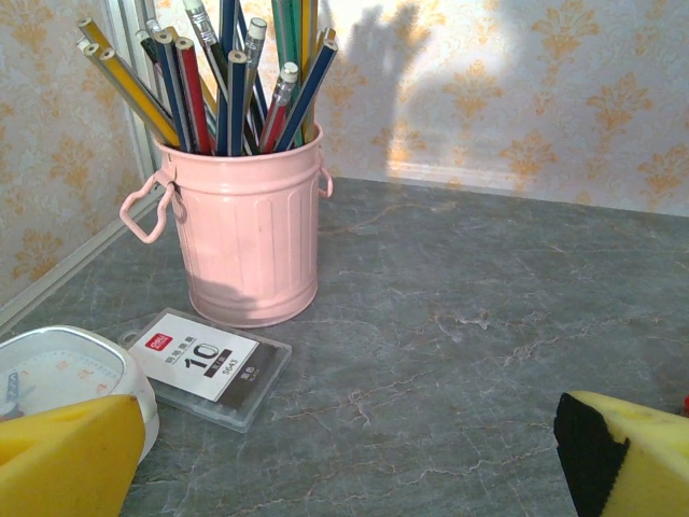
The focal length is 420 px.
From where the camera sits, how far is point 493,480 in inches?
7.70

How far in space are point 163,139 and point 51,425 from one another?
174 millimetres

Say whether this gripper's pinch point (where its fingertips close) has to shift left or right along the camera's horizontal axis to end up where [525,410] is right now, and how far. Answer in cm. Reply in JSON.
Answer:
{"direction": "right", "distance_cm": 10.0}

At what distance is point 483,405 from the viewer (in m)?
0.231

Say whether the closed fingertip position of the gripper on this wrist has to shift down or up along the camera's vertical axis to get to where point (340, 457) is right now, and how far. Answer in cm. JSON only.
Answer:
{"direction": "down", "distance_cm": 6.0}

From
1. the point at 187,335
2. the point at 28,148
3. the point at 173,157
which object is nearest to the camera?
the point at 173,157

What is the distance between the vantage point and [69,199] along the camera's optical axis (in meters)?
0.398

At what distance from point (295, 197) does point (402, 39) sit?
27.4 cm

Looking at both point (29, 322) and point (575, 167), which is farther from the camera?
point (575, 167)

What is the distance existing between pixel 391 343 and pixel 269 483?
11.1 cm

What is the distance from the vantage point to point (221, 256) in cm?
24.5

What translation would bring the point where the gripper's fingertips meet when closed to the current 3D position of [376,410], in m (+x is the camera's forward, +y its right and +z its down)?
(0.132, 0.019, 0.046)

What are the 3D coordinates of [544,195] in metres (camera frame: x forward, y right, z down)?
(0.467, 0.227, -0.071)

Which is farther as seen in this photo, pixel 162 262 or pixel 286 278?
pixel 162 262

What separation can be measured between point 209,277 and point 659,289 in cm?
33.6

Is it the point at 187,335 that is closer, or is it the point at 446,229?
the point at 187,335

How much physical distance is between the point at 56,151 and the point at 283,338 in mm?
287

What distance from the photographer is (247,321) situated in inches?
10.59

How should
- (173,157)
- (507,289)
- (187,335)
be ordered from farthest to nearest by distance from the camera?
(507,289) > (187,335) > (173,157)

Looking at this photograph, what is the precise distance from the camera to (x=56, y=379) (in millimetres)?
190

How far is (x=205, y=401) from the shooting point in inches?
8.47

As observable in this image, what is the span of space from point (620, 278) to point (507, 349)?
0.144 metres

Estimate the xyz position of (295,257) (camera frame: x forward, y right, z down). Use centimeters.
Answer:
(26.2, -2.7, -0.1)

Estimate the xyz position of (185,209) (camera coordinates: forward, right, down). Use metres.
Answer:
(0.234, -0.085, -0.028)

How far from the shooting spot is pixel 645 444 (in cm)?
6.5

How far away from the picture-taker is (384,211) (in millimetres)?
414

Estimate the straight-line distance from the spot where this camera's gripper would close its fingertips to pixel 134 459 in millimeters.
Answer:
48
